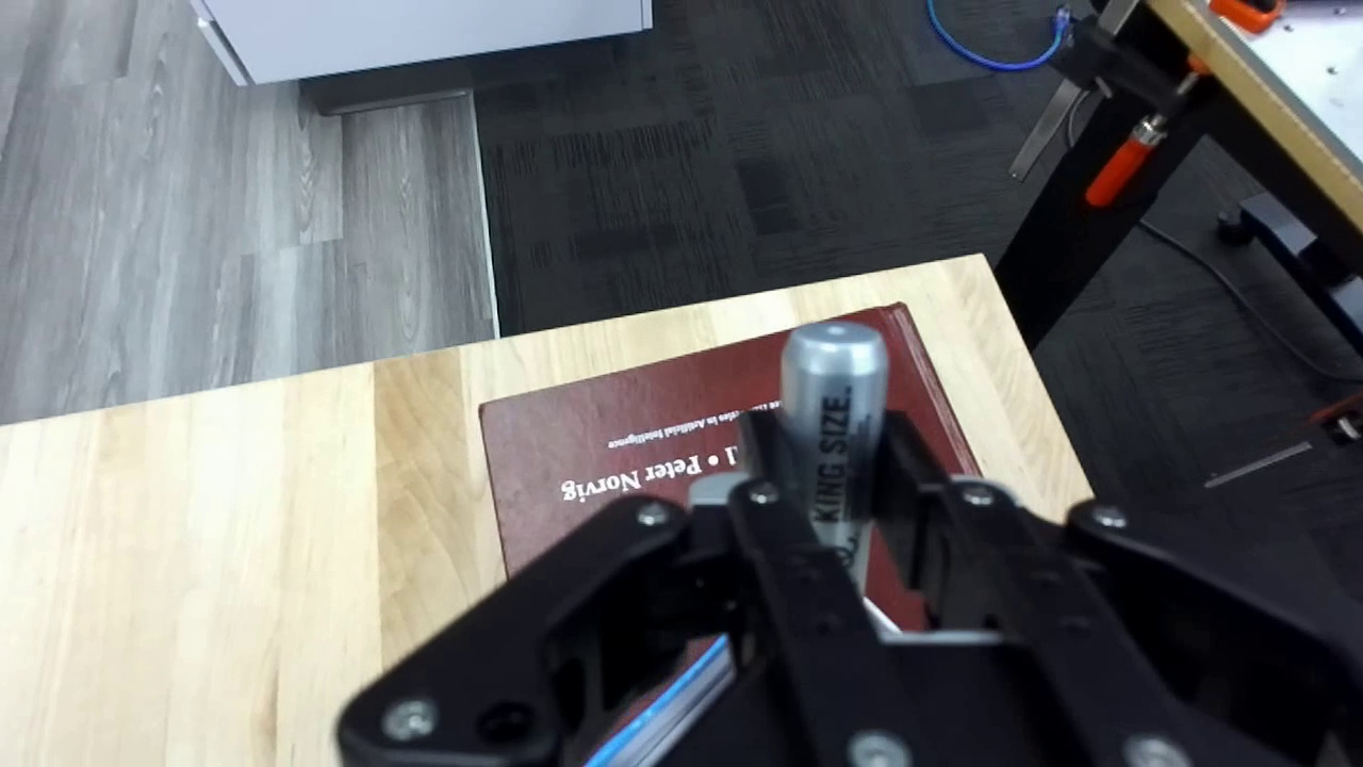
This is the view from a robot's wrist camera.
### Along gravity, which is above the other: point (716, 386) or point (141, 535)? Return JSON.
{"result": "point (716, 386)"}

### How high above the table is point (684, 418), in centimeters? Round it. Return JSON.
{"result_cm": 4}

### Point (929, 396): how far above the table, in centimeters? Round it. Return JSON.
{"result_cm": 4}

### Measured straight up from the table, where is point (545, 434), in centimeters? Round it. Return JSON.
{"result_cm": 4}

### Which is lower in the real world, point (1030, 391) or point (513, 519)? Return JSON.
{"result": "point (1030, 391)"}

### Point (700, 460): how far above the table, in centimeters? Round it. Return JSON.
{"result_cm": 4}

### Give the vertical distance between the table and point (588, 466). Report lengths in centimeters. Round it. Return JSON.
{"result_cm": 4}

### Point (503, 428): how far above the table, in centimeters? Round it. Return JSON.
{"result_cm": 4}

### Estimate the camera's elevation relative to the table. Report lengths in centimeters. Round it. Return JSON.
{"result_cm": 34}

